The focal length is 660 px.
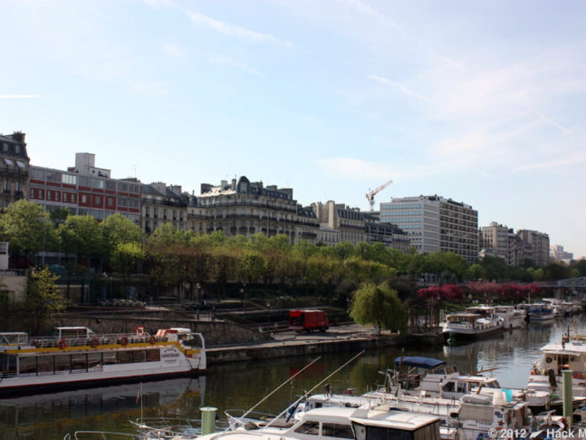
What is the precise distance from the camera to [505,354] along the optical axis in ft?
196

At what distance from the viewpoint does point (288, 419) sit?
26.7 metres

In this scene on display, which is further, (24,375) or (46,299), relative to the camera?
(46,299)

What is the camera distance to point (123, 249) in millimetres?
71101

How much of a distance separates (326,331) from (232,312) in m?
9.72

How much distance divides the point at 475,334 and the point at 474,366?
2018cm

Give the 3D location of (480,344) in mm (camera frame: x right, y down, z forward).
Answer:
(19418, 12856, 68906)

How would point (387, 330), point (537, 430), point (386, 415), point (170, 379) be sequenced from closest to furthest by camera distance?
point (386, 415)
point (537, 430)
point (170, 379)
point (387, 330)

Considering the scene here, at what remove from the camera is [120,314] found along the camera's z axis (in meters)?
54.2

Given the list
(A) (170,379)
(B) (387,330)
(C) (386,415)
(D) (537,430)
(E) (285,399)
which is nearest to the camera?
(C) (386,415)

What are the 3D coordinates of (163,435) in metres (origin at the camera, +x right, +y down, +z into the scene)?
(-4.64, 7.72, 23.77)

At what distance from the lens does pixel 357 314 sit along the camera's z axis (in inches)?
2475

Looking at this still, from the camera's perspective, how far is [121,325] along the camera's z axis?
162 feet

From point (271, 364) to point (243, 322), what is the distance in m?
13.9

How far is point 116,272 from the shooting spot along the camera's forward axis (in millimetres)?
77839

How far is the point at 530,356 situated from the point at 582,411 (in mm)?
29941

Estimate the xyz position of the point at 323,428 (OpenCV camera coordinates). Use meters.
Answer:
(0.94, 6.38, 20.35)

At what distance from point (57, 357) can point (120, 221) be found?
4133 cm

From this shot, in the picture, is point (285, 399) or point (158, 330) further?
point (158, 330)

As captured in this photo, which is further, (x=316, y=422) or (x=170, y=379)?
(x=170, y=379)

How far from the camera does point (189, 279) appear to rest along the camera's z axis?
237 ft

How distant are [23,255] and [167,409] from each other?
4397 centimetres

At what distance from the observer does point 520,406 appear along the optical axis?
27076mm
